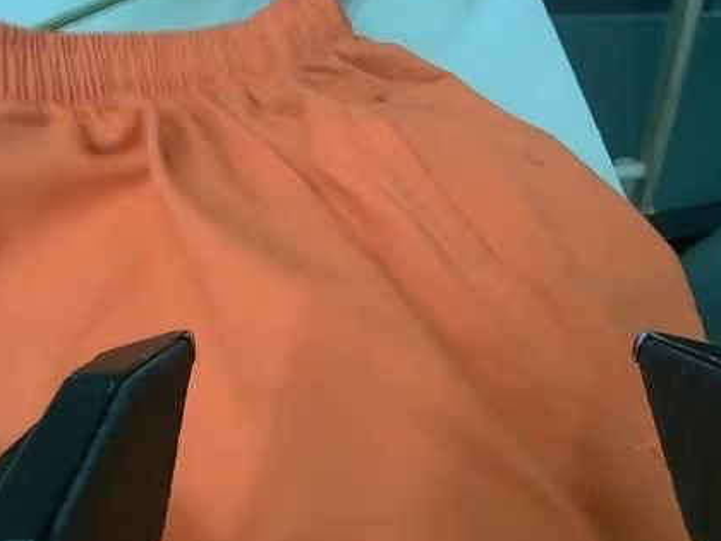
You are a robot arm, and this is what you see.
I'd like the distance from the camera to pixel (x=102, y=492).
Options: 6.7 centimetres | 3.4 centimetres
6.7 centimetres
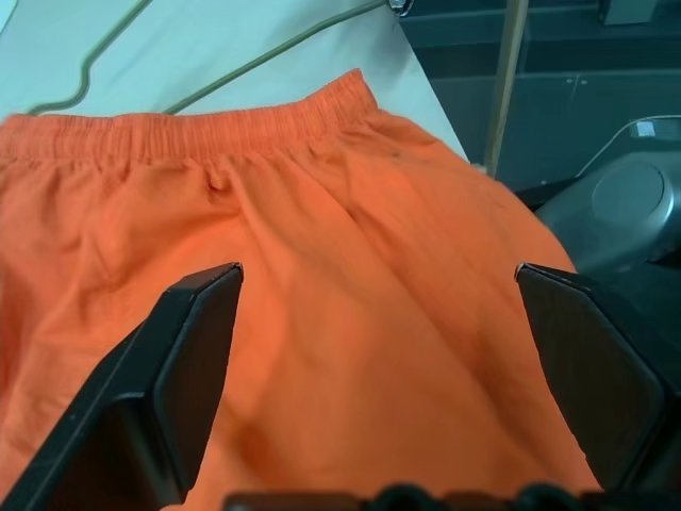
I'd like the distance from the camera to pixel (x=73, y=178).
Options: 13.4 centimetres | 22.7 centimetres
22.7 centimetres
